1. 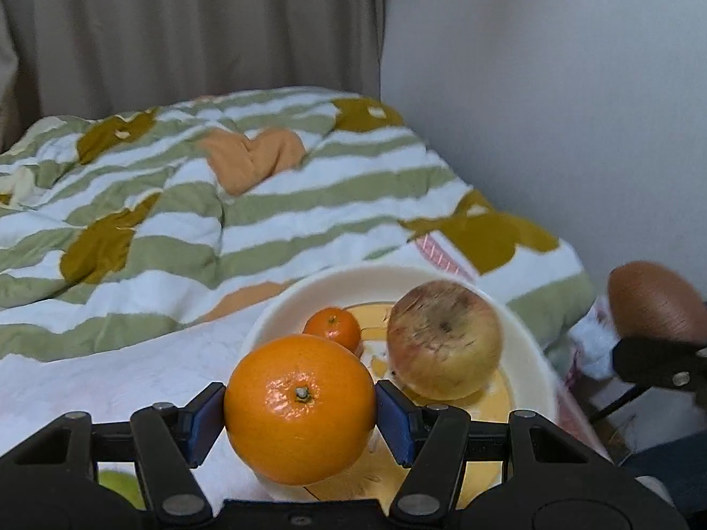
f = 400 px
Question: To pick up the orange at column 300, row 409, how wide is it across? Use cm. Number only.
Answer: 5

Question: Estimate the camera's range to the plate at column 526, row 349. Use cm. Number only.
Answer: 24

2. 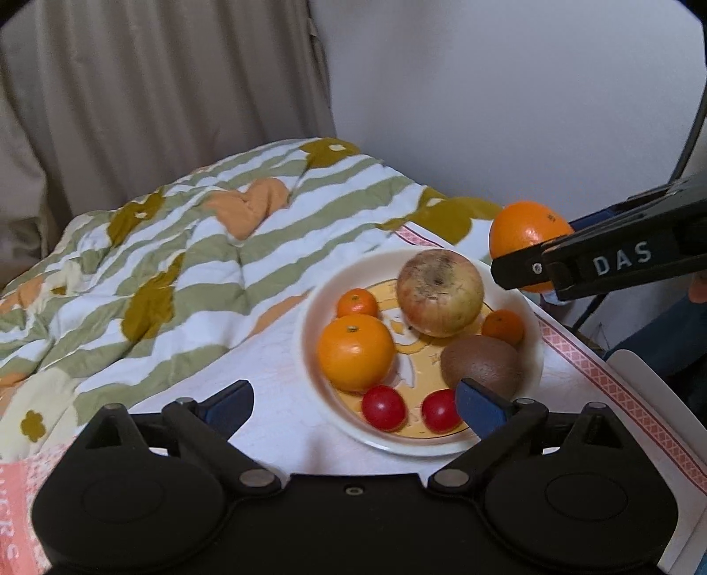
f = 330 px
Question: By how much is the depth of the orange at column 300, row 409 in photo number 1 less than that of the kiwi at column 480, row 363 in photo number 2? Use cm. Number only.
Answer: 9

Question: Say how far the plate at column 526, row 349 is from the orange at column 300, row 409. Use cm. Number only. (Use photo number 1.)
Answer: 19

